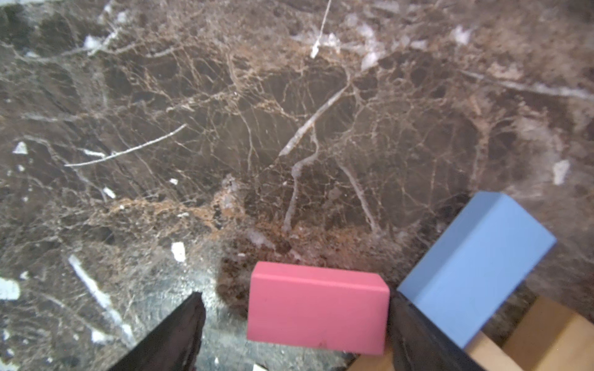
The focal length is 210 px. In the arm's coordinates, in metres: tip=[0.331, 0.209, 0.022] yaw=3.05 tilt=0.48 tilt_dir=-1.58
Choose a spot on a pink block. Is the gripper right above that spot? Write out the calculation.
Pink block: at (314, 307)
Spot straight below the gripper: (296, 304)
Error right in the picture ≈ 0.008 m
Error up in the picture ≈ 0.002 m
Picture right, in the arm's axes = (cos(yaw), sin(yaw)) = (cos(3.05), sin(3.05)) = (-0.996, 0.091)
Picture up, in the arm's axes = (-sin(yaw), cos(yaw)) = (-0.091, -0.996)
Move = error right * picture right + error up * picture up = 0.008 * (-0.996, 0.091) + 0.002 * (-0.091, -0.996) = (-0.008, -0.001) m
Target = tip + move = (0.331, 0.209) + (-0.008, -0.001) = (0.323, 0.208) m
Distance to move = sqrt((-0.008)^2 + (-0.001)^2) = 0.008 m
Lined up (within 0.02 m)? 0.008 < 0.02, so yes
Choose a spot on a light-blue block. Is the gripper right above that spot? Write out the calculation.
Light-blue block: at (493, 244)
Spot straight below the gripper: (296, 304)
Error right in the picture ≈ 0.085 m
Error up in the picture ≈ 0.028 m
Picture right, in the arm's axes = (cos(yaw), sin(yaw)) = (cos(3.05), sin(3.05)) = (-0.996, 0.091)
Picture up, in the arm's axes = (-sin(yaw), cos(yaw)) = (-0.091, -0.996)
Move = error right * picture right + error up * picture up = 0.085 * (-0.996, 0.091) + 0.028 * (-0.091, -0.996) = (-0.087, -0.020) m
Target = tip + move = (0.331, 0.209) + (-0.087, -0.020) = (0.244, 0.189) m
Distance to move = sqrt((-0.087)^2 + (-0.020)^2) = 0.089 m
Lined up (within 0.02 m)? 0.089 >= 0.02, so no
